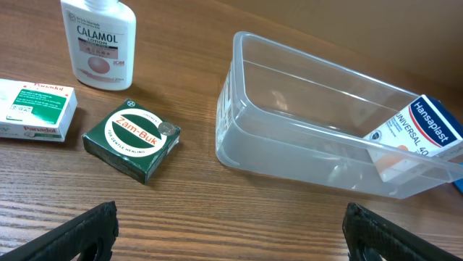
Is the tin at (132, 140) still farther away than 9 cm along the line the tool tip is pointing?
Yes.

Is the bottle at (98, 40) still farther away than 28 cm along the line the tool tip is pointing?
No.

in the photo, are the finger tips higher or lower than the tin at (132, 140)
Lower.

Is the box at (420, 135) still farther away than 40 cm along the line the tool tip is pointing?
No.

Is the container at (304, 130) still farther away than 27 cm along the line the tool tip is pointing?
No.

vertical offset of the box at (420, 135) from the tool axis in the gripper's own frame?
7.3 cm down.

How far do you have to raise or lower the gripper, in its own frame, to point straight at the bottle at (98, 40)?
5.2 cm up.

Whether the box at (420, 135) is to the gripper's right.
Yes.

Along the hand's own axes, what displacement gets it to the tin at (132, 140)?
9.1 cm left, then 3.0 cm down, then 11.9 cm forward.

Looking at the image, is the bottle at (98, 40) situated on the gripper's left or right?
left

